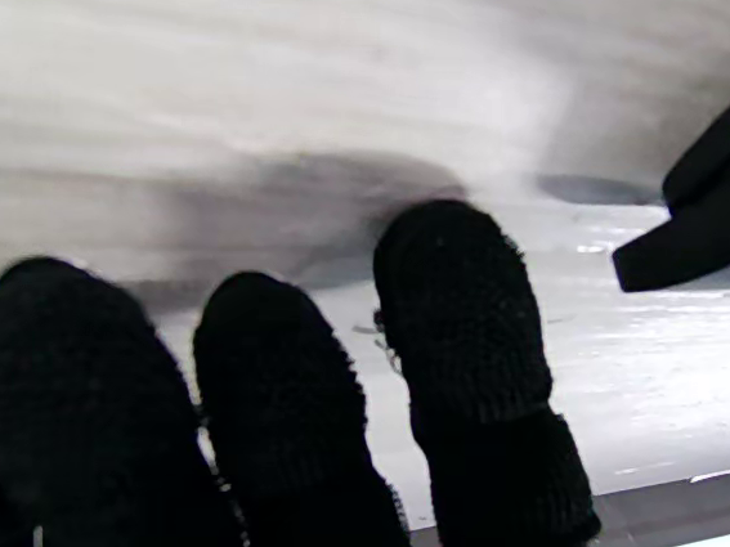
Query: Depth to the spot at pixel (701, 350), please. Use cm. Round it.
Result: 18 cm
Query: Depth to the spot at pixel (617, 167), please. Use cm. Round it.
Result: 9 cm
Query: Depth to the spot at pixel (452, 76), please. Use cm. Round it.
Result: 7 cm
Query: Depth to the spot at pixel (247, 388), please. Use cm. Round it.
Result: 8 cm
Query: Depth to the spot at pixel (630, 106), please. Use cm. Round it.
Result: 8 cm
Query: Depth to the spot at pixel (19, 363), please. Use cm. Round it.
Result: 7 cm
